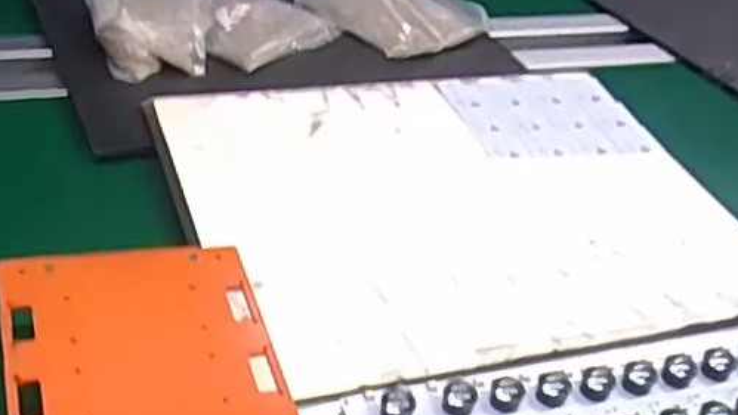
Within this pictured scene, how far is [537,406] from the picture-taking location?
0.60m

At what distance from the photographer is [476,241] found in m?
0.72

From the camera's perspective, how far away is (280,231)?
2.319 ft

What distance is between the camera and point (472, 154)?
82.0 centimetres

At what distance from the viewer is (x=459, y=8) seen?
41.00 inches

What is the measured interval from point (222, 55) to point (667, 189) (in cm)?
44.9

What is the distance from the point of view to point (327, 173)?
0.78 metres

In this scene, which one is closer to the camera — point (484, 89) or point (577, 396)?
point (577, 396)

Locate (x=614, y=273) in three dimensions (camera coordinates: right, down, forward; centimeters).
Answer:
(19.8, 5.4, 73.3)

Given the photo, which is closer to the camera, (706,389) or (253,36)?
(706,389)

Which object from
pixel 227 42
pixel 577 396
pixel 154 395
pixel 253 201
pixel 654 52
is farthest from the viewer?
pixel 654 52

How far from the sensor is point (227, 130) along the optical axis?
0.80 m

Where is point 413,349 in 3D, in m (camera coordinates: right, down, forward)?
(0.031, 0.100, 0.627)

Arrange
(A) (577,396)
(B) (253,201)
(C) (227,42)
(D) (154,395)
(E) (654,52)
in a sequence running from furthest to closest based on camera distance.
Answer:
(E) (654,52), (C) (227,42), (B) (253,201), (A) (577,396), (D) (154,395)

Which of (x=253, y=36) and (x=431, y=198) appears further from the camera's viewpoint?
(x=253, y=36)

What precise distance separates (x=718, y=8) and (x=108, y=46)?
2.462 feet

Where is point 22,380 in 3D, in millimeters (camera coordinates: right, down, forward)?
(-197, 98, 492)

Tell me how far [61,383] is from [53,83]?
0.46 m

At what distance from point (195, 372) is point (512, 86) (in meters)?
0.54

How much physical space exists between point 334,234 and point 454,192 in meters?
0.12

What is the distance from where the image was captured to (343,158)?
794 millimetres

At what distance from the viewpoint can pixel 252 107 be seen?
0.84m

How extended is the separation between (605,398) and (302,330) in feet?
0.70
